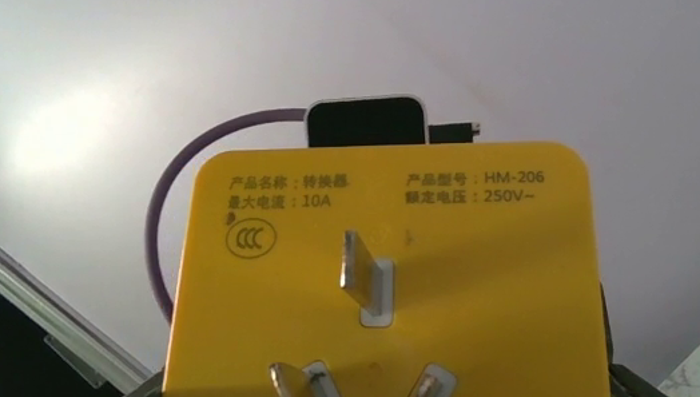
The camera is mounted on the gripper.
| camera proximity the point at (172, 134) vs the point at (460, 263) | point at (460, 263) |
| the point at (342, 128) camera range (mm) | 200 |
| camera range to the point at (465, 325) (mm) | 80 |
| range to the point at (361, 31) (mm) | 669 |
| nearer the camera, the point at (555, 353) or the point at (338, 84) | point at (555, 353) |
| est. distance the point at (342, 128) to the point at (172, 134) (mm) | 567 |
